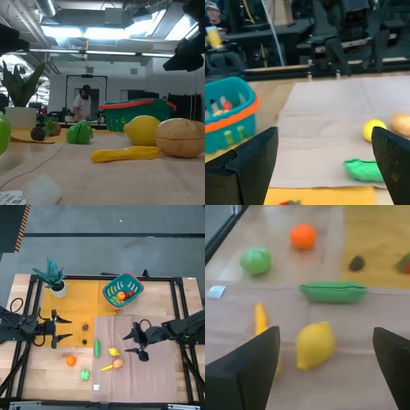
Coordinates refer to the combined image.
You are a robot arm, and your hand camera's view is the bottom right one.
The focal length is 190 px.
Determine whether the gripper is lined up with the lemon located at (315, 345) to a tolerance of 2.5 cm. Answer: No
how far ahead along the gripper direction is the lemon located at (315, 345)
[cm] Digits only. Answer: 7.8
